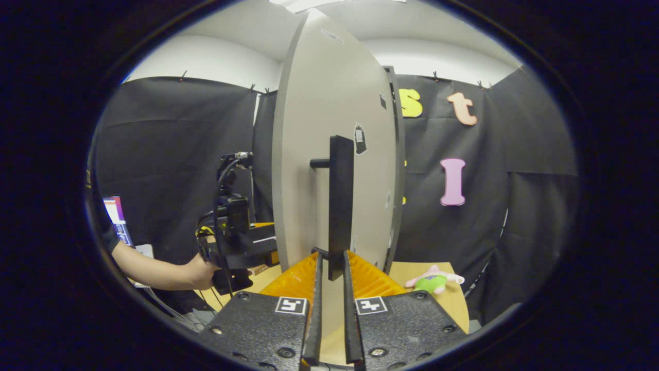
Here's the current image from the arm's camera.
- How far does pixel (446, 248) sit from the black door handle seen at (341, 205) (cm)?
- Roughly 96.9 centimeters.
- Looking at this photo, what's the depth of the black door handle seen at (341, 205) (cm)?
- 12.6 centimeters.
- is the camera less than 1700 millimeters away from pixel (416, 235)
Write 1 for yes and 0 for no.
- 1
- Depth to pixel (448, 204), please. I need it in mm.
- Close to 723 millimeters.
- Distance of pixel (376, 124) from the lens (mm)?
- That's 250 millimeters.
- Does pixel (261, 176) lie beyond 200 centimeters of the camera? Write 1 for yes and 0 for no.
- 0
